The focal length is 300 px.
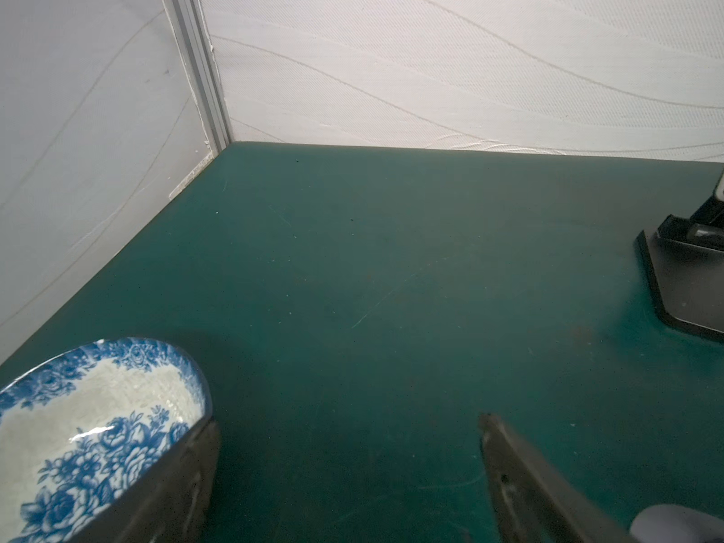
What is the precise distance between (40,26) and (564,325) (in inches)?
19.20

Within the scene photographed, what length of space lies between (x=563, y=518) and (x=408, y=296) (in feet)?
0.633

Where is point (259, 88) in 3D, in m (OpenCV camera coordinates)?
(-0.157, -0.262, 0.449)

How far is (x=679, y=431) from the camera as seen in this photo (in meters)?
0.187

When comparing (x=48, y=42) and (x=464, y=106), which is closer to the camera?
(x=48, y=42)

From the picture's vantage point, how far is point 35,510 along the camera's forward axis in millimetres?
139

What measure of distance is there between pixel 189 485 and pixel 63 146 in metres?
0.346

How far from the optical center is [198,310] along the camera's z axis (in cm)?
24.6

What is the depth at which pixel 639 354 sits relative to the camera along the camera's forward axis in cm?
22.0

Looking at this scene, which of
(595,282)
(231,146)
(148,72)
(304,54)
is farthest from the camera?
(231,146)

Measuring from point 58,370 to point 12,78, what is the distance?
244mm

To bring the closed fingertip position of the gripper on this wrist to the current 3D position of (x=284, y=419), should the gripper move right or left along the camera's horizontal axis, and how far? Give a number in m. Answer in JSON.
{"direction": "left", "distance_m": 0.042}

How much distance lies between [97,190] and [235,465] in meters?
0.309

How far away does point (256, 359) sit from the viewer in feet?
0.708

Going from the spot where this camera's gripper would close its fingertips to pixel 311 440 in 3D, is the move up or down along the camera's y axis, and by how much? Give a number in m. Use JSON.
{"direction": "down", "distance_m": 0.045}

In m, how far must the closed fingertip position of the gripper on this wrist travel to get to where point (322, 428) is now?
0.099

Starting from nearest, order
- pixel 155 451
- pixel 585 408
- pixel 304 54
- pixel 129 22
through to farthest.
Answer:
pixel 155 451, pixel 585 408, pixel 129 22, pixel 304 54

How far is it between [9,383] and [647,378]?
361 mm

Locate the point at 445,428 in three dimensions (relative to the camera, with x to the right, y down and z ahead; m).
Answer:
(0.049, 0.086, 0.186)

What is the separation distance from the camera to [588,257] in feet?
0.945

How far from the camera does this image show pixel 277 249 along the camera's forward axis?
0.298m

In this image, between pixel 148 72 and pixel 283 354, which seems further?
pixel 148 72

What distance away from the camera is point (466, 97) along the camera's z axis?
16.44 inches

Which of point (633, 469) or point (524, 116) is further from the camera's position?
point (524, 116)

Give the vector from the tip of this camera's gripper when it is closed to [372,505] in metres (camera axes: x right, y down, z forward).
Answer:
(0.011, 0.064, 0.064)

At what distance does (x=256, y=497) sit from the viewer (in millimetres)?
160

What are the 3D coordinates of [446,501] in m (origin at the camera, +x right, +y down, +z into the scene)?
(0.042, 0.109, 0.162)
